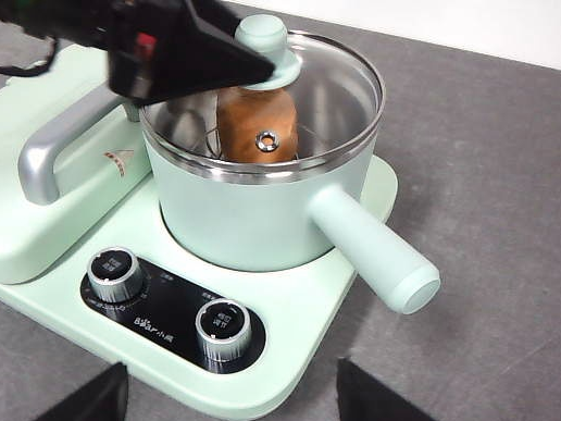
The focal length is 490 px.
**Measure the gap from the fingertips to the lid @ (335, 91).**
approximately 27.7 cm

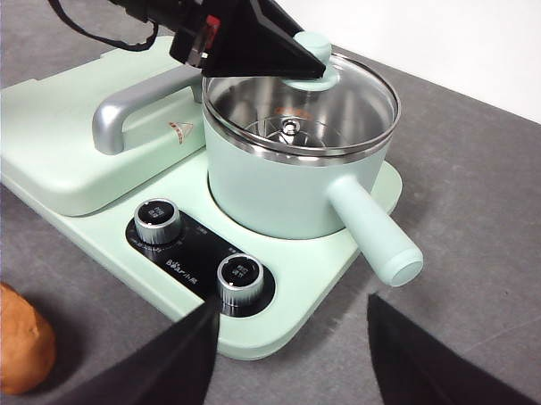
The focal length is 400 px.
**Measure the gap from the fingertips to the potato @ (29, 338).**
approximately 23.4 cm

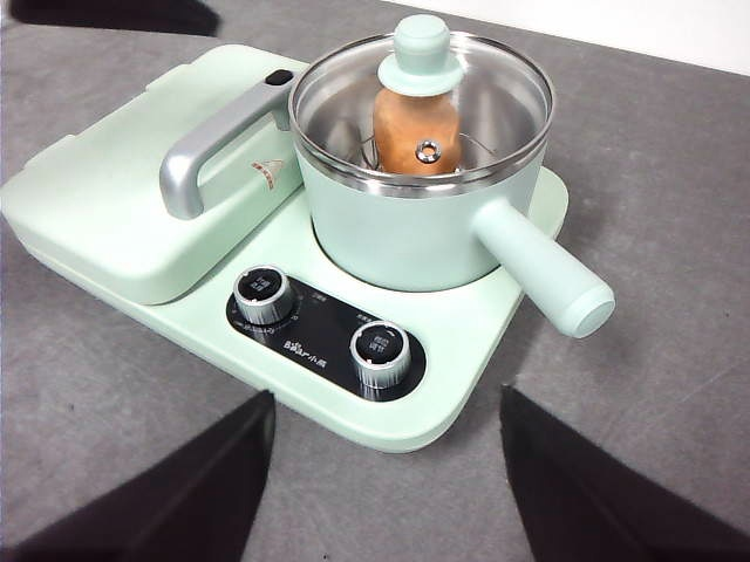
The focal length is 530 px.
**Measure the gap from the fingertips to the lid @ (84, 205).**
approximately 31.6 cm

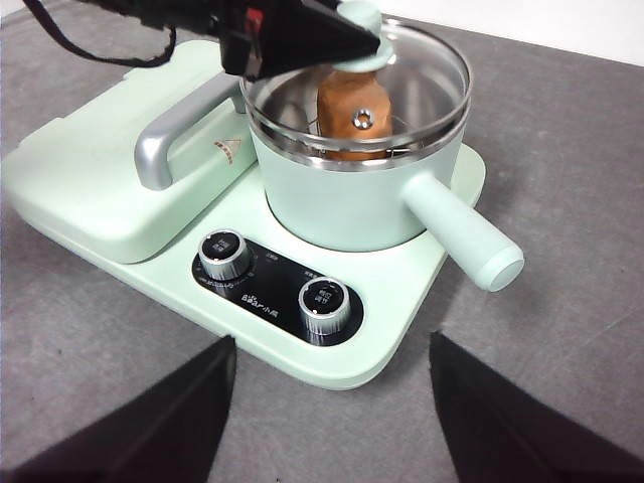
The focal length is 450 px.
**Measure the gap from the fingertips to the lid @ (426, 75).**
approximately 27.8 cm

